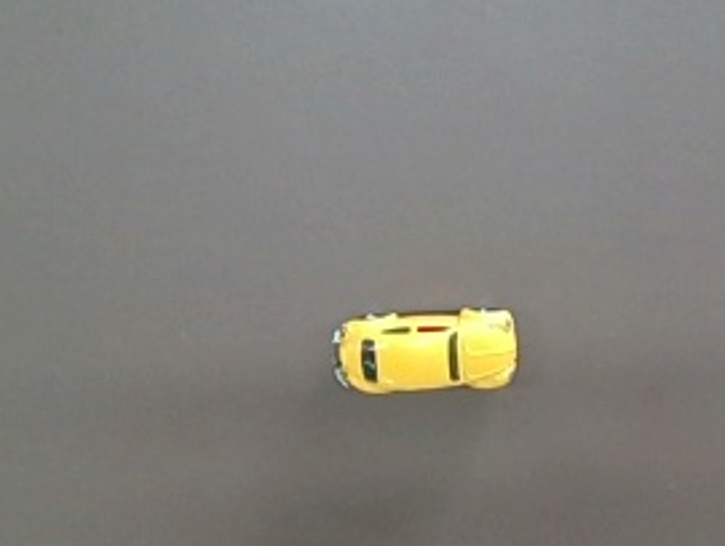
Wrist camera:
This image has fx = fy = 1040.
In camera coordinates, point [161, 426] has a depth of 66 cm.
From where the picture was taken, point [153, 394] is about 66 cm away.
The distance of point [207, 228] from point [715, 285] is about 31 cm.
